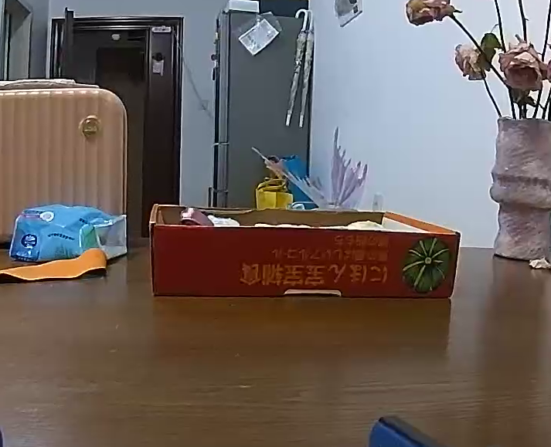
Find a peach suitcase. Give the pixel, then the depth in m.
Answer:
(26, 164), 0.777 m

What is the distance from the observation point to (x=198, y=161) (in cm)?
500.2

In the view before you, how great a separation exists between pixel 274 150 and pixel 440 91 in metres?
1.766

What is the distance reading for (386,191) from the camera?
224.4 centimetres

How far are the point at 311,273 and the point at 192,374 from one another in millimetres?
244

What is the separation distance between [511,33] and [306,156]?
2204mm

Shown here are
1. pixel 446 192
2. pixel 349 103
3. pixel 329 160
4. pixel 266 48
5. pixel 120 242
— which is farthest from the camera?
pixel 266 48

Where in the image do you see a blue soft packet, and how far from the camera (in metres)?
(63,233), 0.690 metres

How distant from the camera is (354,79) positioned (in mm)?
2642

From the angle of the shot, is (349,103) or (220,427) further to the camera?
(349,103)

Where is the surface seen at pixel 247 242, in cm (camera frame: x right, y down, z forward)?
(-2.7, 1.9, 56.3)

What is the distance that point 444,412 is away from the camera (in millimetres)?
322

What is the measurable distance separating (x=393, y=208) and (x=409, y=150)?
0.250m

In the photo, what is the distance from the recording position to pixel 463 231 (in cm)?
162.5

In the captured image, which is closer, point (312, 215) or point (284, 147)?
point (312, 215)

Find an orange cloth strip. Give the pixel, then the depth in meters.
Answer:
(9, 274), 0.581 meters

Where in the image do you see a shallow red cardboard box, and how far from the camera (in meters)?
(303, 260), 0.577 meters

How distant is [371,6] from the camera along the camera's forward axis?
7.732 feet

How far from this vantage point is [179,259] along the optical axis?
21.84 inches

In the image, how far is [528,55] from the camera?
2.521 ft

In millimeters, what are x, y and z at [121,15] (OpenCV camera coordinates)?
(-1302, -1870, 4770)
